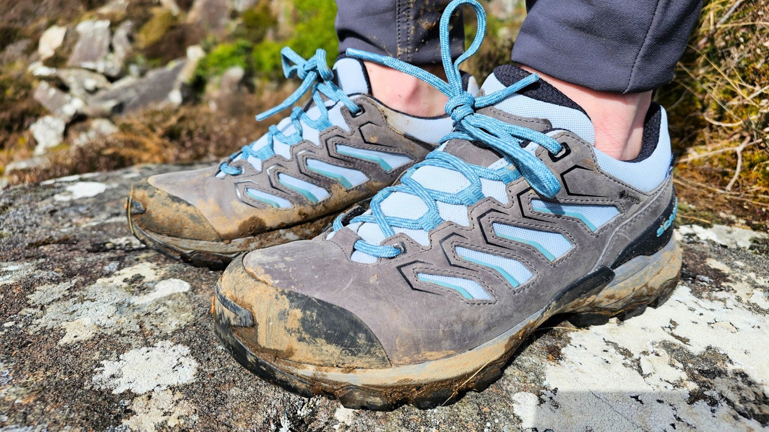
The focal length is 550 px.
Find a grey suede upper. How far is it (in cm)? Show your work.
Position in the image: (447, 311)
Endpoints: (241, 305), (671, 194)
Apparent span = sqrt((671 - 241)^2 + (305 - 194)^2) = 444 px
Physical span: about 20.7 cm
Depth = focal length * physical span / apparent span = 550 * 20.7 / 444 = 25.6 cm
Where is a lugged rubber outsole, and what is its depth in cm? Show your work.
Position in the image: (459, 366)
Endpoints: (255, 374), (671, 293)
Apparent span = sqrt((671 - 255)^2 + (374 - 293)^2) = 424 px
Physical span: about 19.4 cm
Depth = focal length * physical span / apparent span = 550 * 19.4 / 424 = 25.2 cm
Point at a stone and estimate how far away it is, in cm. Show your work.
Position in the image: (142, 92)
Endpoints: (87, 108), (182, 78)
Apparent span = sqrt((182 - 87)^2 + (108 - 78)^2) = 100 px
Physical span: about 28.8 cm
Depth = focal length * physical span / apparent span = 550 * 28.8 / 100 = 158.4 cm
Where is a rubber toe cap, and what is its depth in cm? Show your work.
Position in the image: (293, 323)
Endpoints: (216, 292), (388, 363)
Apparent span = sqrt((388 - 216)^2 + (363 - 292)^2) = 186 px
Physical span: about 8.1 cm
Depth = focal length * physical span / apparent span = 550 * 8.1 / 186 = 24.0 cm
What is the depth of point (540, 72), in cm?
26.7
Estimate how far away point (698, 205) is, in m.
0.426
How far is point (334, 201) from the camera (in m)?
0.359
